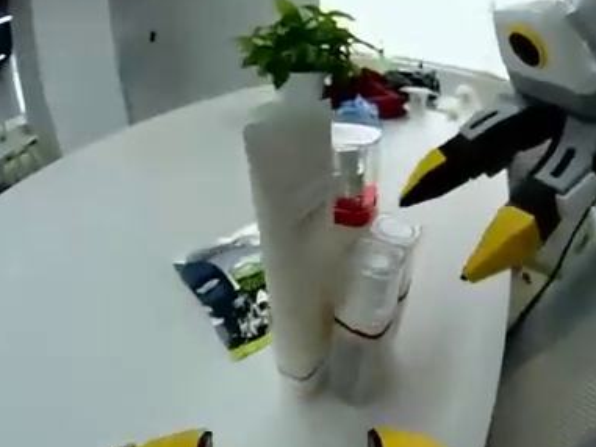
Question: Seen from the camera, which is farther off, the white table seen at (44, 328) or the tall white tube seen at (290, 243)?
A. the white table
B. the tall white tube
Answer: A

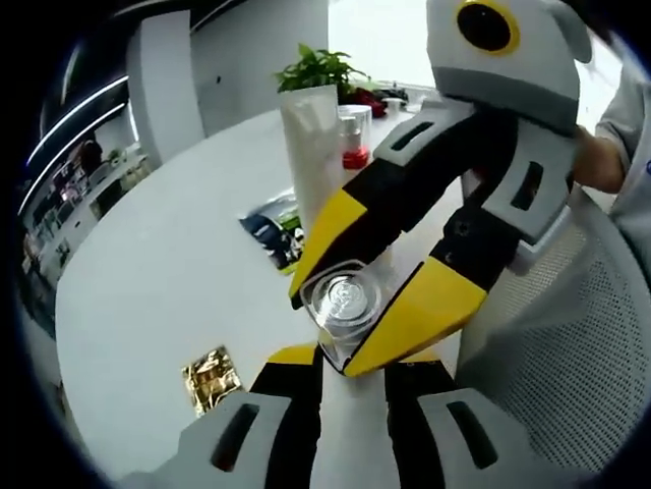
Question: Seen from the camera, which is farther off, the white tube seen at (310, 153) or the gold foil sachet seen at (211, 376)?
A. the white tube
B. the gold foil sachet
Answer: B

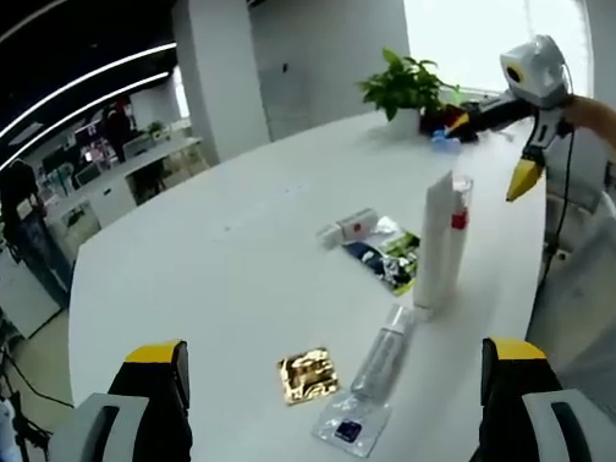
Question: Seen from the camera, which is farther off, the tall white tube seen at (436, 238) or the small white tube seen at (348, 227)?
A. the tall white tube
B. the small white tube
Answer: B

